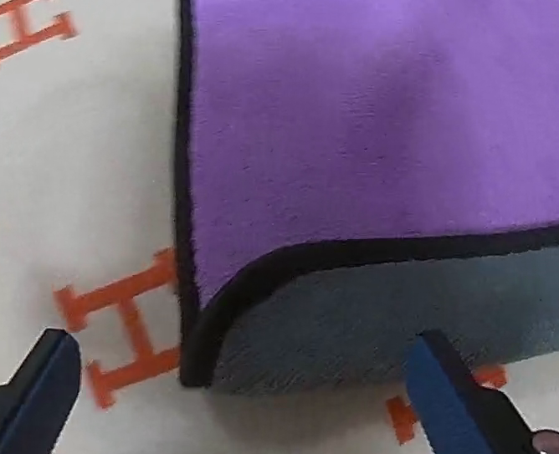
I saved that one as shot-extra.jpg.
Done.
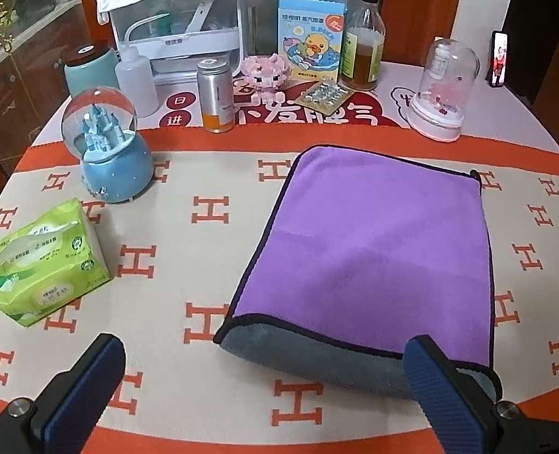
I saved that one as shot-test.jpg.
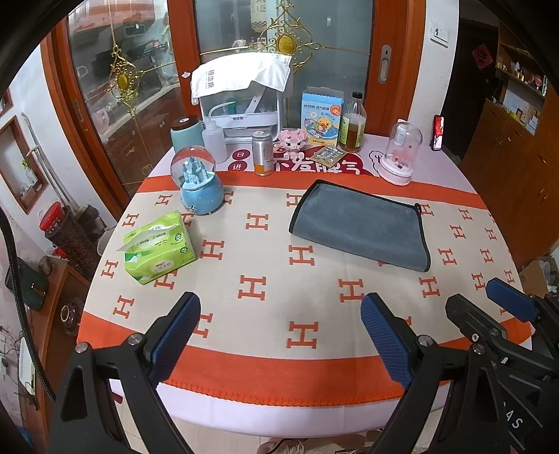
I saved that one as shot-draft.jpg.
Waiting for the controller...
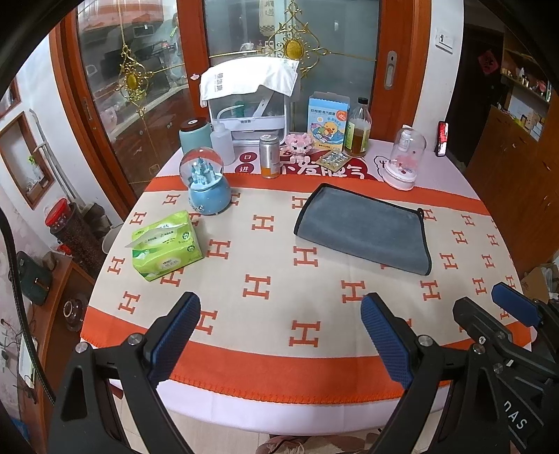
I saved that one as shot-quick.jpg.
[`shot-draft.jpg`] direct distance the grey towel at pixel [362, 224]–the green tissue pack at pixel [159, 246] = 40.7 centimetres
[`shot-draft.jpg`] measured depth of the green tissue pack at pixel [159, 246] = 34.8 centimetres
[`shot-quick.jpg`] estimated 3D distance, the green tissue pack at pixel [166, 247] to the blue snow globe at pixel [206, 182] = 16.6 centimetres
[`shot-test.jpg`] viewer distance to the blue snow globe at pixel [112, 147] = 37.0 centimetres
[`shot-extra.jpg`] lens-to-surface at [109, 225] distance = 17.9 centimetres
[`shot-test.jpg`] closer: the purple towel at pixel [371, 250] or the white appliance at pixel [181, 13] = The purple towel
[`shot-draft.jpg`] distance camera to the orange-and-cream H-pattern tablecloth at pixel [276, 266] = 39.2 centimetres
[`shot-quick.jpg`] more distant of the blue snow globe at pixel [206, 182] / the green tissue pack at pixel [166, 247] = The blue snow globe
